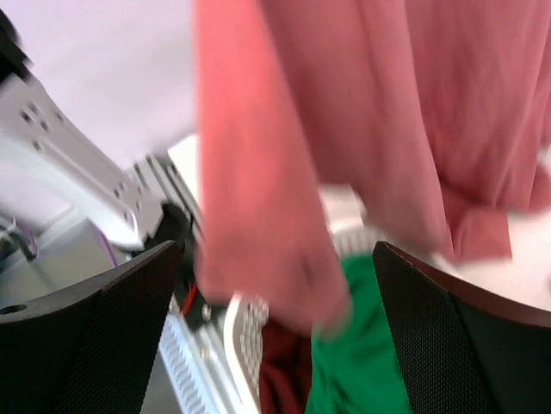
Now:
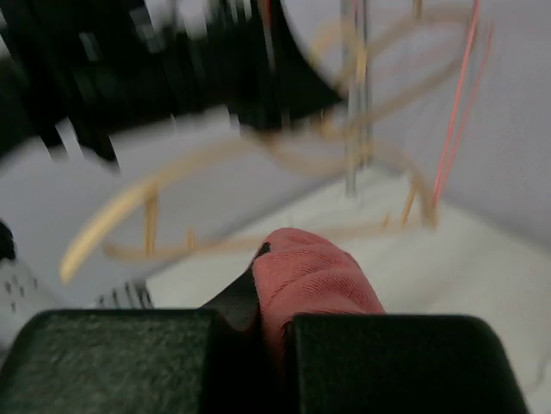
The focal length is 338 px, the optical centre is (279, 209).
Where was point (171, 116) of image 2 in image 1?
moved
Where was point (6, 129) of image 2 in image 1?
moved
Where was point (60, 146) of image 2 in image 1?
moved
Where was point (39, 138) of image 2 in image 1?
moved
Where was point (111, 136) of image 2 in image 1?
moved
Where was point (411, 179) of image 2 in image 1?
out of view
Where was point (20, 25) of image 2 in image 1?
moved
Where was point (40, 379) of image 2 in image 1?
on the gripper
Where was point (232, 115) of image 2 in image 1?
moved
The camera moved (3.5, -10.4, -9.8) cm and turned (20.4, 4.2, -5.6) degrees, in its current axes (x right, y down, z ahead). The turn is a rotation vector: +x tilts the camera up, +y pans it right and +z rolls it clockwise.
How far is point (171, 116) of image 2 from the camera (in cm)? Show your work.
Same point in image 1: it moved, so can't triangulate
Depth ≈ 21.6 cm
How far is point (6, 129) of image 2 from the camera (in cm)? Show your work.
Same point in image 1: it moved, so can't triangulate
Depth ≈ 20.3 cm
